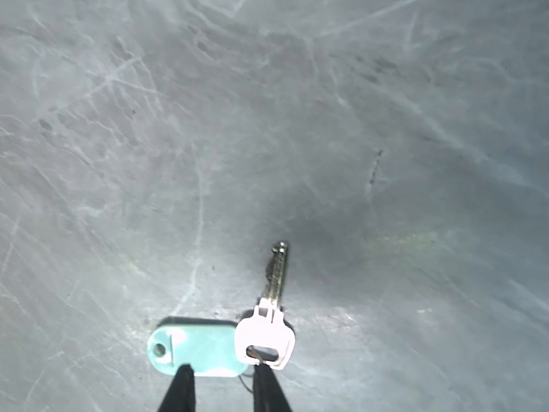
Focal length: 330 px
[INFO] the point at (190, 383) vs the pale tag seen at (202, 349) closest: the point at (190, 383)
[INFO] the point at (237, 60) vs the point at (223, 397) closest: the point at (237, 60)
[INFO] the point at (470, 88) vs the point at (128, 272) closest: the point at (470, 88)
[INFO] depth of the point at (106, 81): 13.6 centimeters
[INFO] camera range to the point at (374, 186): 13.6 centimeters
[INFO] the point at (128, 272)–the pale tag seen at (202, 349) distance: 4.8 centimeters
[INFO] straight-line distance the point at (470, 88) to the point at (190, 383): 13.1 centimeters
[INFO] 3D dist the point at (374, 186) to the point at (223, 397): 11.3 centimeters
